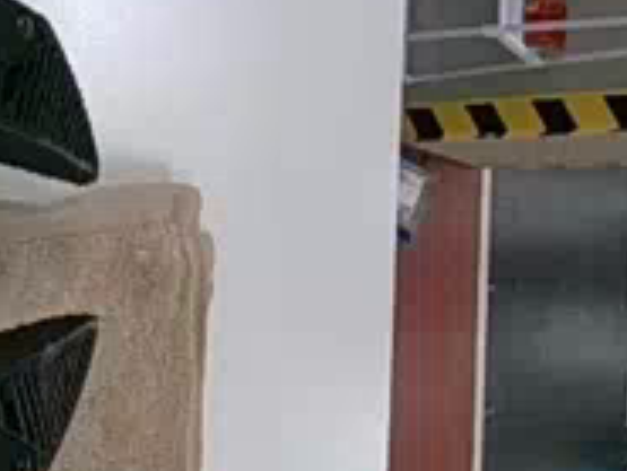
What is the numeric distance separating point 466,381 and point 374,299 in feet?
8.675

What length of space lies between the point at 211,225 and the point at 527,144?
1.994 m

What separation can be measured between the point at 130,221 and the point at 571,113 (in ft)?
6.055

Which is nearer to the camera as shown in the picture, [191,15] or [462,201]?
[191,15]

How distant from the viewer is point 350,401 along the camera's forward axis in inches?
15.60

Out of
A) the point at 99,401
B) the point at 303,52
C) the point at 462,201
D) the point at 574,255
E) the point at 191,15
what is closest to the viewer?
the point at 99,401

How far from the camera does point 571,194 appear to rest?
4243 millimetres

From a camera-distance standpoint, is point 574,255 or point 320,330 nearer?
point 320,330

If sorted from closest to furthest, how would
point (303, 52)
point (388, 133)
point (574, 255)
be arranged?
1. point (303, 52)
2. point (388, 133)
3. point (574, 255)

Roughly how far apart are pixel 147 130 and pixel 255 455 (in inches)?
5.95

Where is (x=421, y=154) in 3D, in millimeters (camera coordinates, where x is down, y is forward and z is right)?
(-277, 2498, 373)

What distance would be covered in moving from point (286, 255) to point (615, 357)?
5659 mm

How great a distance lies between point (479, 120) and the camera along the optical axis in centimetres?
205.4

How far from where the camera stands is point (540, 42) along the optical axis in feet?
5.781

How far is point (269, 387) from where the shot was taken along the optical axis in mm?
334

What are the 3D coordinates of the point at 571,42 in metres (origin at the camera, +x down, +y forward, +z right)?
(-0.500, 1.873, 0.668)

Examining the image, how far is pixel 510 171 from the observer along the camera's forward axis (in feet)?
11.020

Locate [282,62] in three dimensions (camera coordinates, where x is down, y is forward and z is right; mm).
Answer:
(-79, 338, -13)

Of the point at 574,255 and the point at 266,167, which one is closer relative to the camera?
the point at 266,167

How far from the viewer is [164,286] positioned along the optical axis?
0.263 metres

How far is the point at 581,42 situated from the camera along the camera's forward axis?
185.8 cm

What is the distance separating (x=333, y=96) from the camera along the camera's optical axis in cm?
37.3

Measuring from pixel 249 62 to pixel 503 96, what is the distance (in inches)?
70.27
